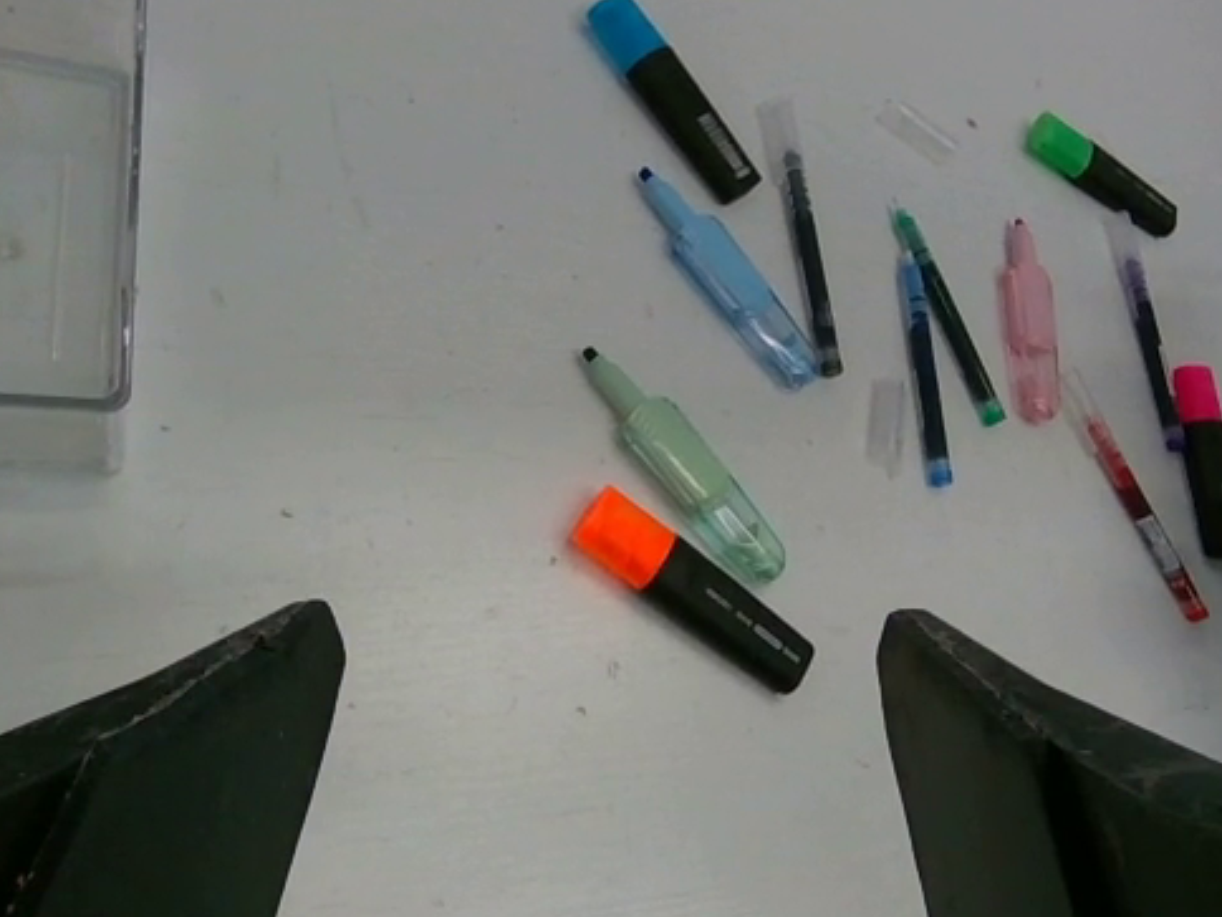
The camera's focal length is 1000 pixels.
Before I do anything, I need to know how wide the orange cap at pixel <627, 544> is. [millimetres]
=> 33
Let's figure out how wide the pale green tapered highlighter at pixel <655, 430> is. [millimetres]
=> 25
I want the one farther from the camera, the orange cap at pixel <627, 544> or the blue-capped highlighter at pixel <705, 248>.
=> blue-capped highlighter
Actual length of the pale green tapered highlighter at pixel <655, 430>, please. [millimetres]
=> 115
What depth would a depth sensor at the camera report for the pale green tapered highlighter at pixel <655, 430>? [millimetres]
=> 386
